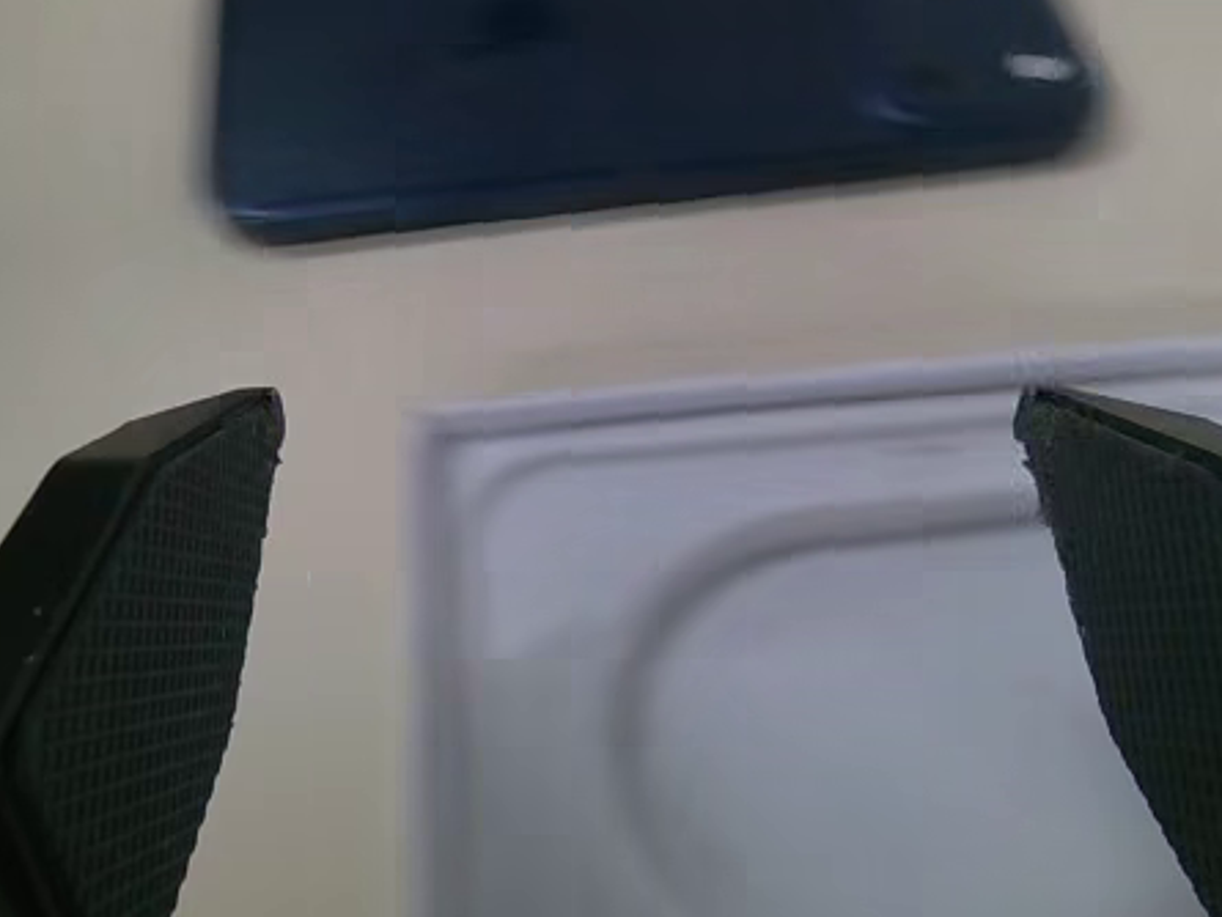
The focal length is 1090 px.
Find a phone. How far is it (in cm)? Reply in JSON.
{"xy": [451, 105], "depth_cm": 19.1}
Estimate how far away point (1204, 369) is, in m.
0.158
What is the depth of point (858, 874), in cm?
12.7
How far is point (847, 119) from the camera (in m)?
0.186
